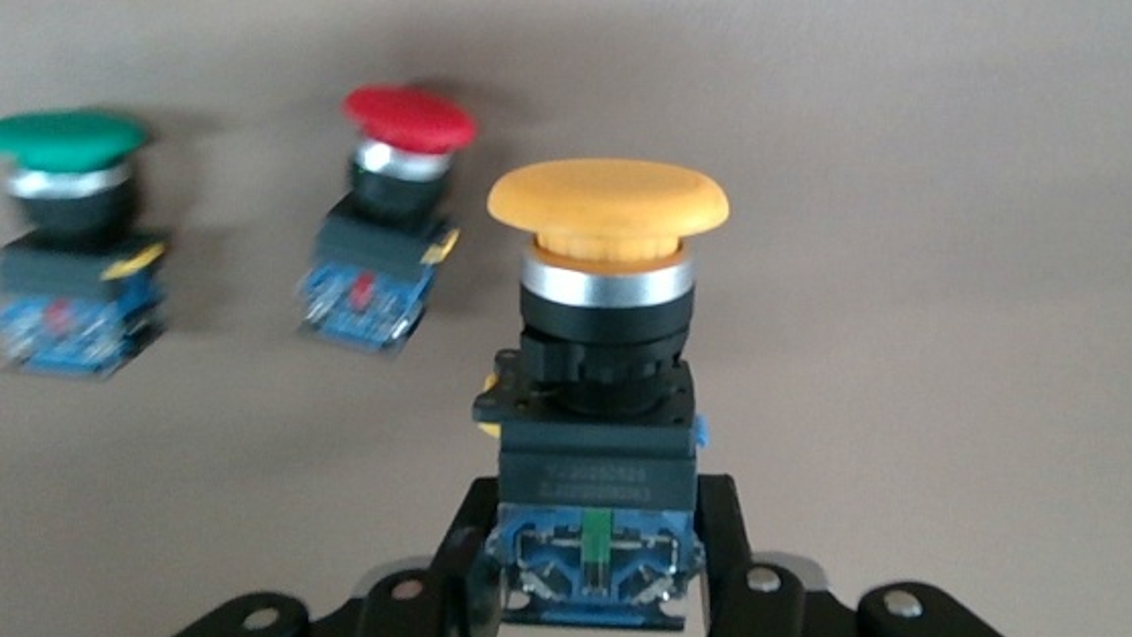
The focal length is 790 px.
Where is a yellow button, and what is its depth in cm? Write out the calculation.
Location: (619, 211)
Edges: (489, 210), (727, 210)
Size in pixels = 727 - 489 = 238 px
True size ≈ 4.1 cm
Depth = focal length × true size / size in pixels = 790 × 4.1 / 238 = 13.6 cm
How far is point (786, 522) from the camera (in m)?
0.310
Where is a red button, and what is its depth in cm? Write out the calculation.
Location: (402, 116)
Edges: (348, 96), (469, 142)
Size in pixels = √((469 - 348)² + (142 - 96)²) = 129 px
True size ≈ 3.8 cm
Depth = focal length × true size / size in pixels = 790 × 3.8 / 129 = 23.3 cm
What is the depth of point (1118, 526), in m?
0.319
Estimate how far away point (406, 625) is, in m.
0.106
